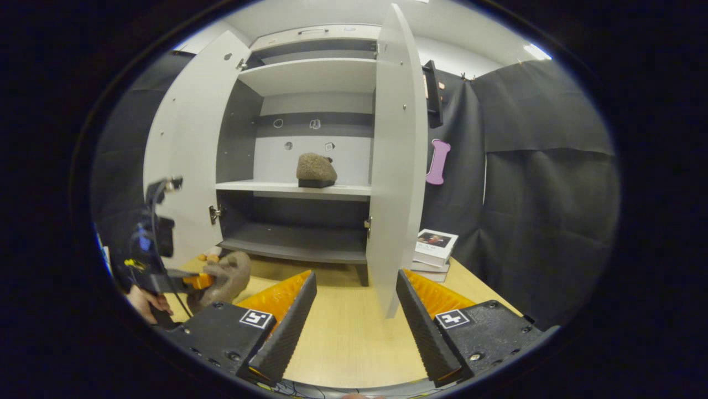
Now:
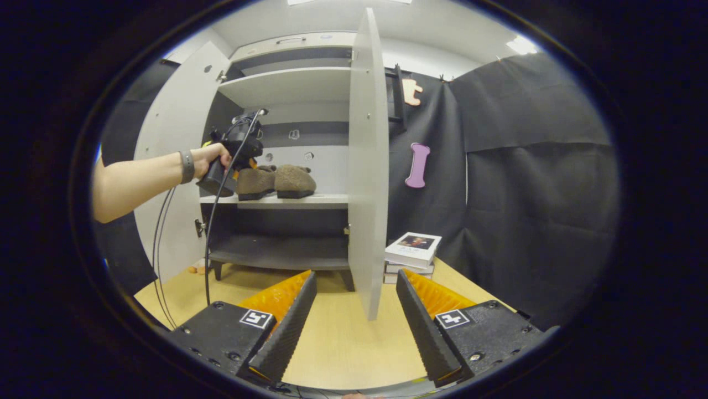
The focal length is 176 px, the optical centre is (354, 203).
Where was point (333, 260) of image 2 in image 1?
[350, 254]
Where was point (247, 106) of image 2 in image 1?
[267, 94]
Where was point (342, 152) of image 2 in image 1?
[363, 144]
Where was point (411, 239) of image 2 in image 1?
[428, 236]
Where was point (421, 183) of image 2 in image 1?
[440, 180]
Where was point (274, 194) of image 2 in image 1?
[295, 182]
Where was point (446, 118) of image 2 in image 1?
[467, 117]
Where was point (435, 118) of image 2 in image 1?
[456, 115]
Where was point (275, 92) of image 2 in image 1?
[297, 81]
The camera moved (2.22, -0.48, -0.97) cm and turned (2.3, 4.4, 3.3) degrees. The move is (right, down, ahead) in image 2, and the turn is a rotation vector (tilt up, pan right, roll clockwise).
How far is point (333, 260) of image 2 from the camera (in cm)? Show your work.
Same point in image 1: (350, 254)
Lens distortion: too large to triangulate
Depth ~ 44.7 cm
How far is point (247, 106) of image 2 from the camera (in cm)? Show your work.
Same point in image 1: (267, 94)
Lens distortion: too large to triangulate
Depth ~ 55.8 cm
